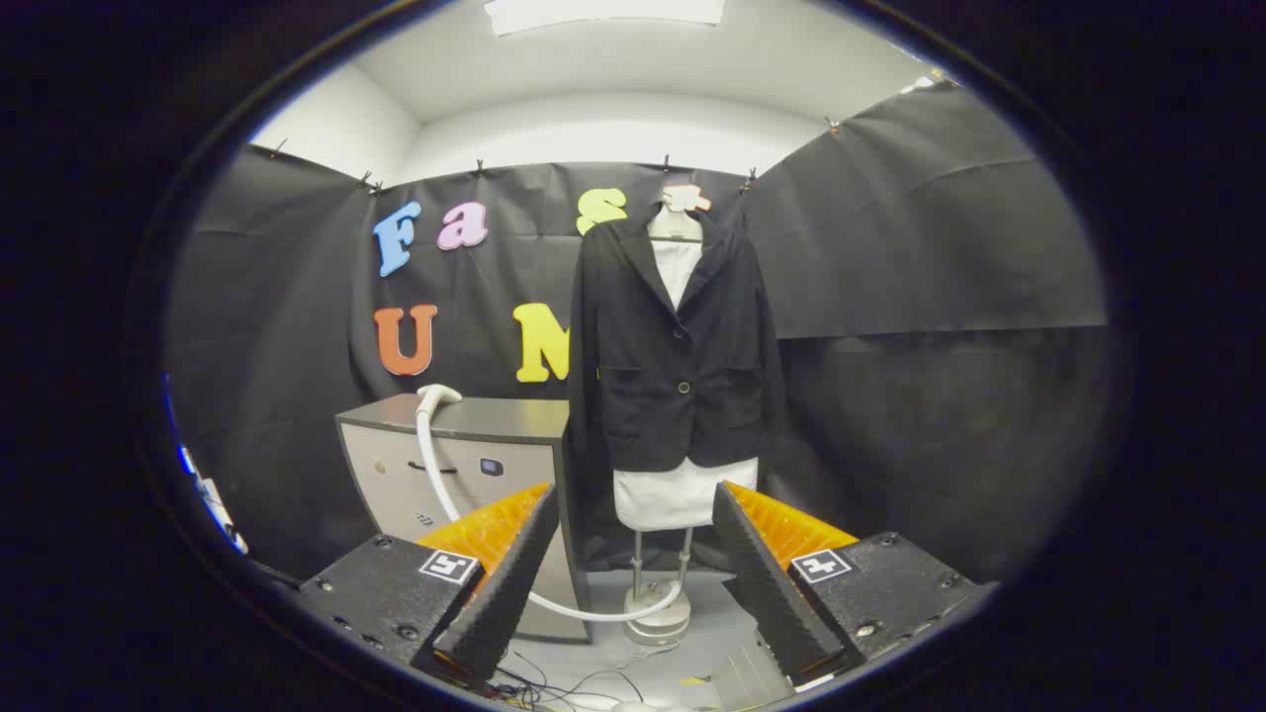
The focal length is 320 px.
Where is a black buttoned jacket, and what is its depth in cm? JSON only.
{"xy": [678, 345], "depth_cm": 63.7}
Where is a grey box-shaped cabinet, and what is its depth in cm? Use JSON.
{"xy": [476, 465], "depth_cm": 49.3}
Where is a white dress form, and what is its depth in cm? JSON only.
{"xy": [683, 494], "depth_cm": 61.8}
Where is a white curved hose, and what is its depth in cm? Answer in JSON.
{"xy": [430, 465], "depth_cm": 41.3}
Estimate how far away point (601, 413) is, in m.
0.659
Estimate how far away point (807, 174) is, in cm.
74.6
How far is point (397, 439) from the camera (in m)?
0.466
